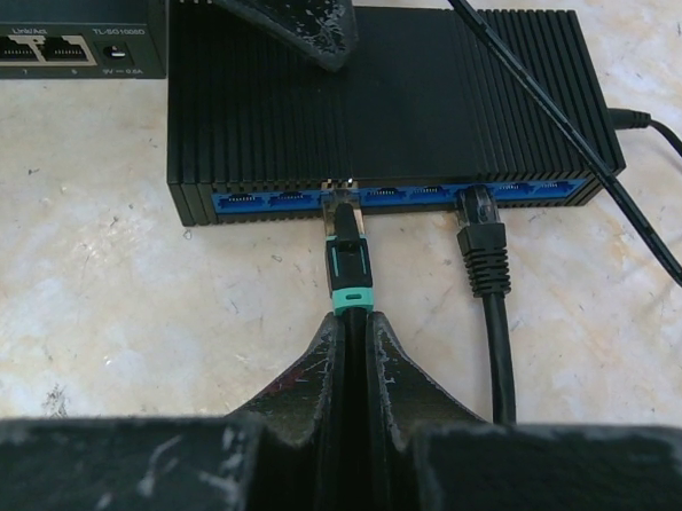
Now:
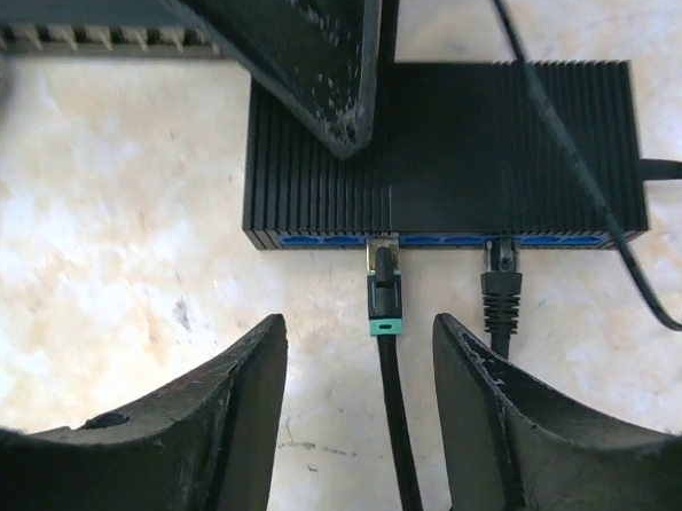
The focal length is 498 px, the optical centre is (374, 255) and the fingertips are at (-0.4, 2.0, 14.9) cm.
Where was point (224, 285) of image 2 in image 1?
[117, 359]
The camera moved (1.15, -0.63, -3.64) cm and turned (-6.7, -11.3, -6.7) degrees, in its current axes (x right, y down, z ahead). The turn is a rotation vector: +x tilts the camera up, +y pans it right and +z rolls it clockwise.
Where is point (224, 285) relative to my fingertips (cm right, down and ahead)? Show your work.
Match in image 1: (117, 359)
Lens distortion: small
Without the rotation = (117, 359) rotated by (6.7, 11.3, 6.7) degrees = (228, 271)
Disparity in y = 271 - 285 = -14 px
Pixels from centre = 271 - 255 = 16 px
Depth = (focal length × move down - pixels from centre × move ahead) / disparity = (498 × (-0.63) - 16 × (-3.64)) / (-14) = (-313.74 - (-58.24)) / (-14) = -255.5 / (-14) = 18.2 cm
Right of the camera = (x - centre x) × depth / focal length = (224 - 374) × 18.2 / 498 = -5.5 cm
Down from the camera = (y - centre y) × depth / focal length = (285 - 255) × 18.2 / 498 = 1.1 cm
Offset = (right, down, depth) - fingertips = (-5.5, 1.1, 18.2) - (-0.4, 2.0, 14.9) = (-5.1, -0.9, 3.3) cm
Between the fingers? no
